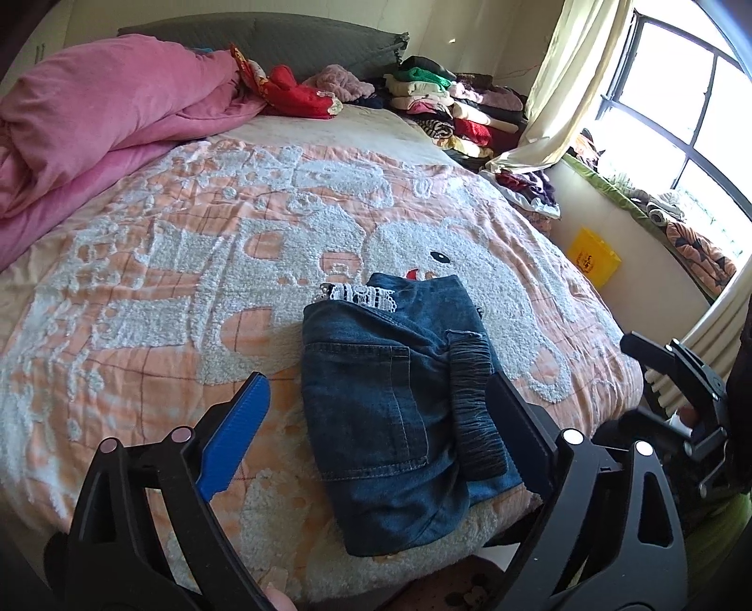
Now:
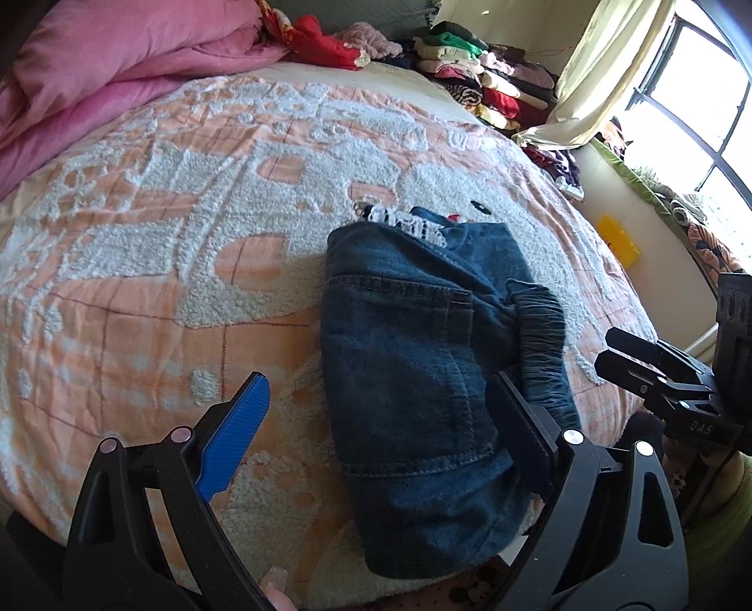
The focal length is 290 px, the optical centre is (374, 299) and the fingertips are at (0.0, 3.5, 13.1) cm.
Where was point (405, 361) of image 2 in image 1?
[359, 402]
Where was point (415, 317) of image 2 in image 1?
[367, 369]
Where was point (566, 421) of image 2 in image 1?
[488, 438]
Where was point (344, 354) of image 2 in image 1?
[318, 399]
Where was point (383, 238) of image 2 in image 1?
[341, 312]
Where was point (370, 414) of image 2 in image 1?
[336, 439]
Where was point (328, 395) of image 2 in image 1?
[309, 428]
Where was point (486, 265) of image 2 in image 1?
[435, 316]
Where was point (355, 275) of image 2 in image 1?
[322, 343]
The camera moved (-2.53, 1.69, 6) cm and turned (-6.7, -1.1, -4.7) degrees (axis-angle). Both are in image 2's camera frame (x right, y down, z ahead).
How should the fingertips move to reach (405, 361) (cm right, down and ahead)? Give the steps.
Match in image 1: (359, 402)
Lens distortion: small
Corrected for the turn = (359, 402) rotated by (6.7, 1.1, 4.7) degrees = (358, 364)
Disparity in x = 358 − 405 = -47 px
Pixels from centre = 358 − 374 = -16 px
Depth = (focal length × move right − pixels from centre × move ahead) / disparity = (290 × (-2.53) − (-16) × 6) / (-47) = (-733.7 − (-96)) / (-47) = -637.7 / (-47) = 13.6 cm
Right of the camera = (x − centre x) × depth / focal length = (405 − 374) × 13.6 / 290 = 1.5 cm
Down from the camera = (y − centre y) × depth / focal length = (361 − 299) × 13.6 / 290 = 2.9 cm
Offset = (right, down, depth) − fingertips = (1.5, 2.9, 13.6) − (0.0, 3.5, 13.1) = (1.5, -0.6, 0.5) cm
If I closed now, would that point be between the fingertips? maybe
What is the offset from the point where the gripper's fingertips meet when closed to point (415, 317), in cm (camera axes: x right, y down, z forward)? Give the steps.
Match in image 1: (367, 369)
Lens distortion: small
Corrected for the turn = (367, 369) rotated by (6.7, 1.1, 4.7) degrees = (368, 333)
Disparity in x = 368 − 415 = -47 px
Pixels from centre = 368 − 374 = -6 px
Depth = (focal length × move right − pixels from centre × move ahead) / disparity = (290 × (-2.53) − (-6) × 6) / (-47) = (-733.7 − (-36)) / (-47) = -697.7 / (-47) = 14.8 cm
Right of the camera = (x − centre x) × depth / focal length = (415 − 374) × 14.8 / 290 = 2.1 cm
Down from the camera = (y − centre y) × depth / focal length = (317 − 299) × 14.8 / 290 = 0.9 cm
Offset = (right, down, depth) − fingertips = (2.1, 0.9, 14.8) − (0.0, 3.5, 13.1) = (2.1, -2.6, 1.7) cm
If I closed now, would that point be between the fingertips? no
